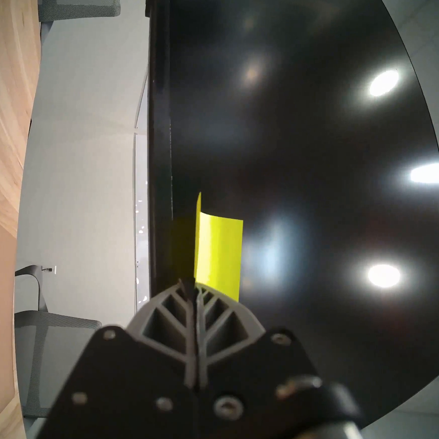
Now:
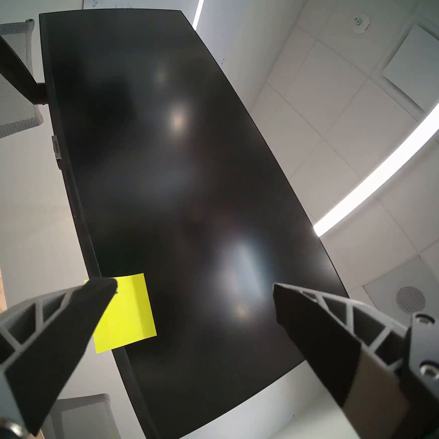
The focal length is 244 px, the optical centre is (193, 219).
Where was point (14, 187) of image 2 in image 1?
[68, 88]
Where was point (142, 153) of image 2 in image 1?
[281, 32]
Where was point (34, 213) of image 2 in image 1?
[80, 120]
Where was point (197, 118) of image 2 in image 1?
[356, 29]
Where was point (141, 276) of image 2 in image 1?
[237, 223]
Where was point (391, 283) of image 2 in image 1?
hidden
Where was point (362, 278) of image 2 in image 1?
hidden
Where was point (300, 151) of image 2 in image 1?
hidden
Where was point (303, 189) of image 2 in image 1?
hidden
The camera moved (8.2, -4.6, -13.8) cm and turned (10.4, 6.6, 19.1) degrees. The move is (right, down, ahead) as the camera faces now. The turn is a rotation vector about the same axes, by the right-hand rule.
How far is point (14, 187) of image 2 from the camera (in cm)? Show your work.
Same point in image 1: (68, 88)
Lens distortion: too large to triangulate
Depth ≈ 237.5 cm
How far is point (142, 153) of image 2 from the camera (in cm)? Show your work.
Same point in image 1: (281, 32)
Lens distortion: too large to triangulate
Depth ≈ 38.1 cm
